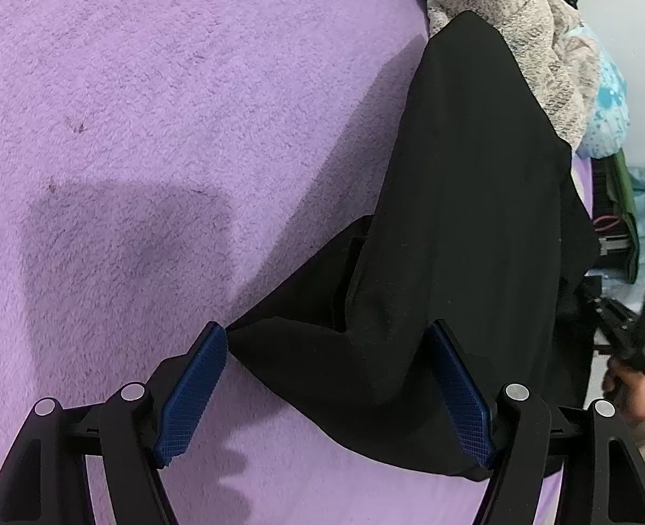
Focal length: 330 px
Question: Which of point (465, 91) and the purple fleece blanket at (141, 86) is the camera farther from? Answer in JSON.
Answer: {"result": "point (465, 91)"}

